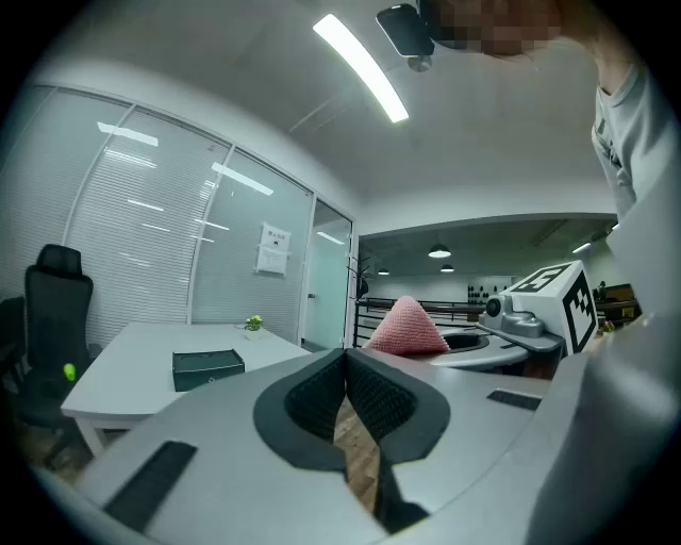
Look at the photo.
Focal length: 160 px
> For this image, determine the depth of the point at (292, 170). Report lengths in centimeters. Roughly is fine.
167 centimeters
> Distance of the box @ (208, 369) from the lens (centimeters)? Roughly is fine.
37 centimeters
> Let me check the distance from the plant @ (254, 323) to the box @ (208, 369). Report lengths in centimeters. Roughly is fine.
55 centimeters
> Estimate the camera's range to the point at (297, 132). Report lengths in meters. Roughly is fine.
1.68 meters
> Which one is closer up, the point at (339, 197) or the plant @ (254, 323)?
the plant @ (254, 323)
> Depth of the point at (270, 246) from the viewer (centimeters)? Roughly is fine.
148 centimeters
